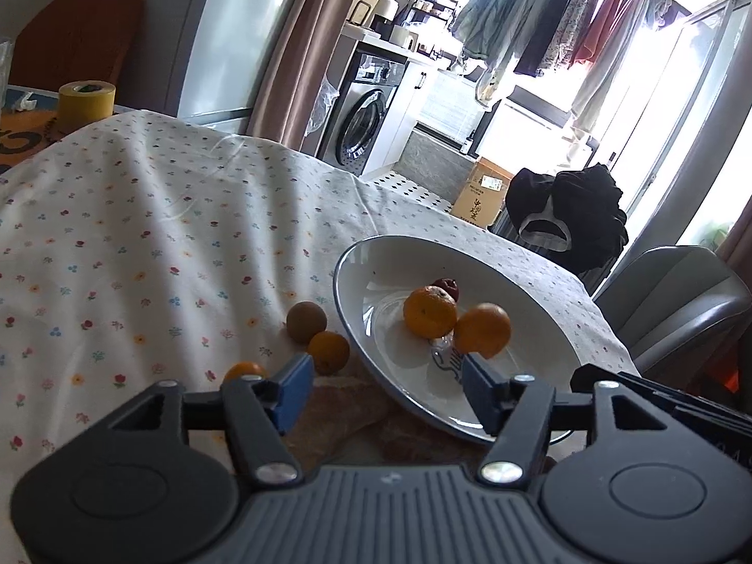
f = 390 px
**Working leftmost-first in the camera view, which should be grasped before the other, the small round orange fruit at pixel [484, 328] or the dull brown round fruit at pixel [306, 319]? Format: JSON**
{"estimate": "the dull brown round fruit"}

**From the camera's viewpoint, on which side of the dull brown round fruit at pixel [306, 319] is the small round orange fruit at pixel [484, 328] located: left or right? Format: JSON**
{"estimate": "right"}

